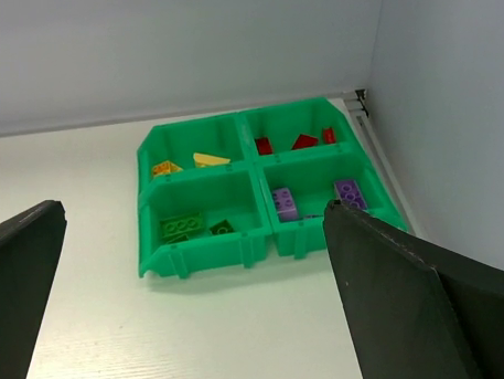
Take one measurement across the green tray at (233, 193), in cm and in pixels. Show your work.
Physical size ≈ 34.1 cm
Opposite edges: (138, 207), (372, 167)
Size in the image = sqrt((372 - 138)^2 + (207 - 167)^2) = 237 px
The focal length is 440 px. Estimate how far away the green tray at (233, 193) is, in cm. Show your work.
Depth = focal length * physical size / size in the image = 440 * 34.1 / 237 = 63.3 cm
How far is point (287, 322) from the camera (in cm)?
52.6
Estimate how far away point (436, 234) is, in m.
0.605
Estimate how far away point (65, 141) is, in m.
0.826
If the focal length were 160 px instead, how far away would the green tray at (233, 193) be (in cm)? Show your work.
Depth = focal length * physical size / size in the image = 160 * 34.1 / 237 = 23.0 cm
